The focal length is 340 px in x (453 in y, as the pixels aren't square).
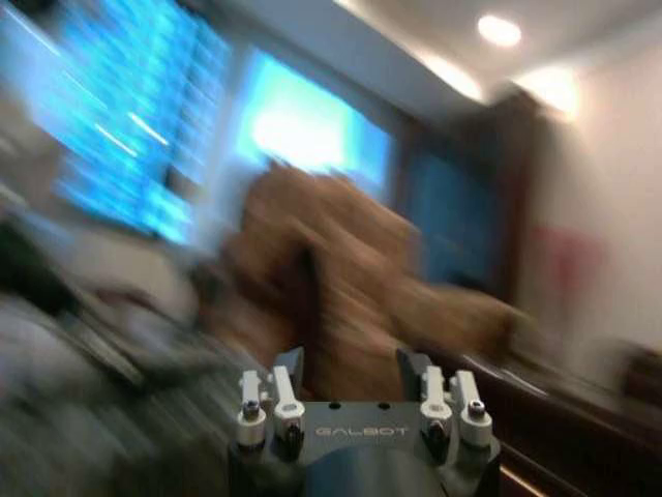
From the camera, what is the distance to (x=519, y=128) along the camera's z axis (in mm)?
2665

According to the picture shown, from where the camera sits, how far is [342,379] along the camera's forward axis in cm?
104.5

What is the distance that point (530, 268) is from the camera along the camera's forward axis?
268.5 cm

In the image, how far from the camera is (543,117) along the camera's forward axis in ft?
8.92
